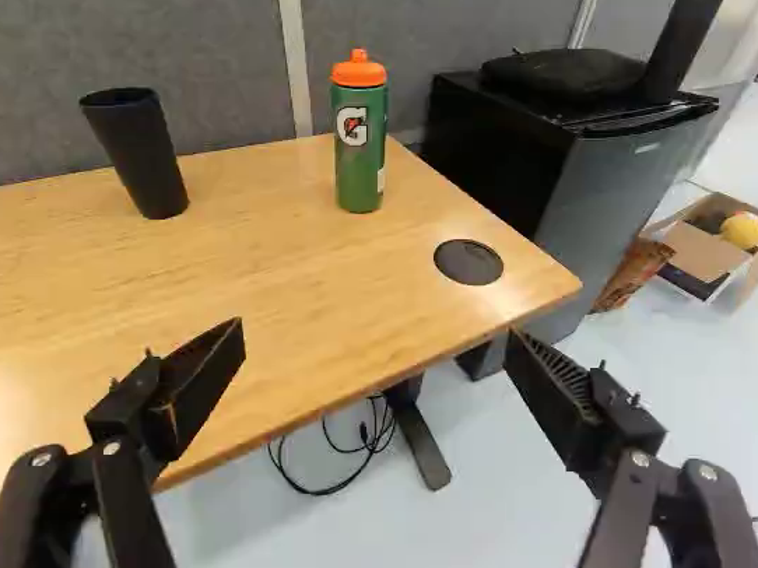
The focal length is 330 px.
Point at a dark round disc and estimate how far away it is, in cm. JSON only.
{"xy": [467, 262], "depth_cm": 44.2}
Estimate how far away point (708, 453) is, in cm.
91.3
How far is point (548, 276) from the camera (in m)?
0.429
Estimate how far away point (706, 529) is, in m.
0.083
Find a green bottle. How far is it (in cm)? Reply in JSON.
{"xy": [358, 94], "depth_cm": 41.5}
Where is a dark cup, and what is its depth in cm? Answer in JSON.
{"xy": [126, 116], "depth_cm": 39.8}
